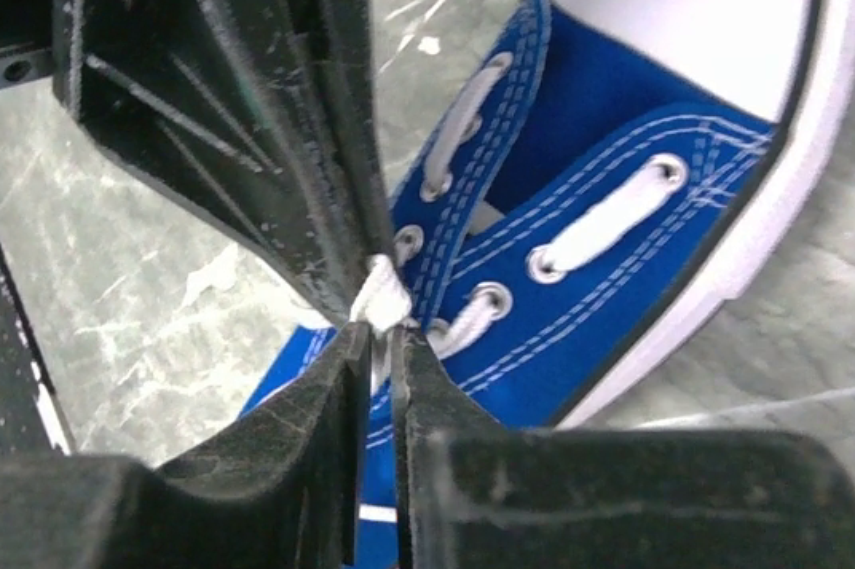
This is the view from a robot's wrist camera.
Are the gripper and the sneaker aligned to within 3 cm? nope
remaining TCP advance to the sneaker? Approx. 2.9 cm.
